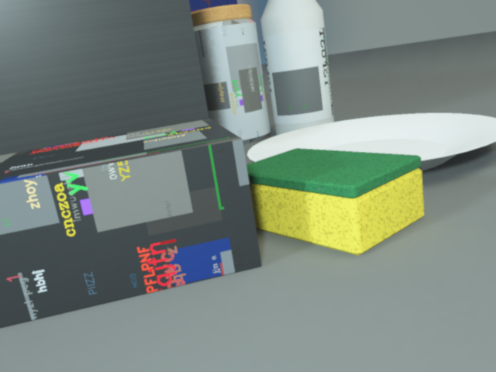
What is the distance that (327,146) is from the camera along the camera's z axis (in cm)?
43.0

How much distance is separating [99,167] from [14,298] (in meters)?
0.07

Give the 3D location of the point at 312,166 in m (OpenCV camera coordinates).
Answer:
(0.034, -0.010, 0.247)

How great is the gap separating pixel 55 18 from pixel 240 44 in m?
0.22

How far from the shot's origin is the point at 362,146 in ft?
1.35

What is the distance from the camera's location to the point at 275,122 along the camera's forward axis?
55.1 centimetres

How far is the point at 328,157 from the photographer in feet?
0.86

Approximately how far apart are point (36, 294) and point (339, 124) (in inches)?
13.29

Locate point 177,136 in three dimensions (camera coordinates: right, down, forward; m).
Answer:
(-0.035, -0.025, 0.234)

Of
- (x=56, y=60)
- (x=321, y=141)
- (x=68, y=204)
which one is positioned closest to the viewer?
(x=68, y=204)

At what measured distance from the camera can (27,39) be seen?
32.5 centimetres

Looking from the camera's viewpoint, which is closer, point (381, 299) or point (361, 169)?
point (381, 299)

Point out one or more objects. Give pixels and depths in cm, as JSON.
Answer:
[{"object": "plate", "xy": [390, 136], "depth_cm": 42.8}, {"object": "jar", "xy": [232, 70], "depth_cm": 50.7}]

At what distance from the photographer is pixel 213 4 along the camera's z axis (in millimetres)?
5295

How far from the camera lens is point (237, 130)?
52.3 centimetres

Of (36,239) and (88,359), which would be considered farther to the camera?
(36,239)

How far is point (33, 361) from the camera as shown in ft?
0.56

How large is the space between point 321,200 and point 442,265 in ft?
0.19
